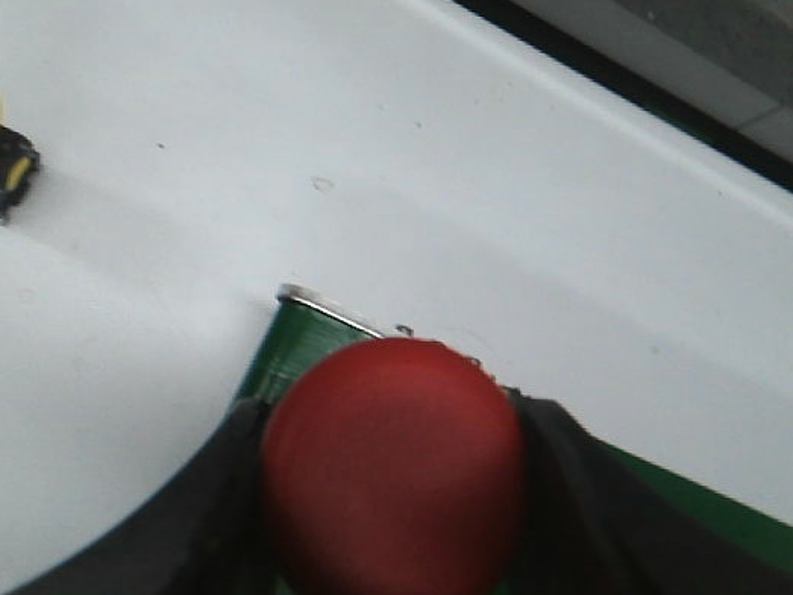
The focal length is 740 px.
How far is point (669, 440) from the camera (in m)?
0.35
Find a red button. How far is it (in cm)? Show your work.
Position in the image: (394, 448)
Endpoints: (263, 484), (523, 484)
Apparent size = 523 - 263 = 260 px
Physical size: about 3.7 cm
Distance from the camera = focal length * physical size / apparent size = 740 * 3.7 / 260 = 10.5 cm
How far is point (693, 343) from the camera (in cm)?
36.9
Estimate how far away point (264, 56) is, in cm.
33.6
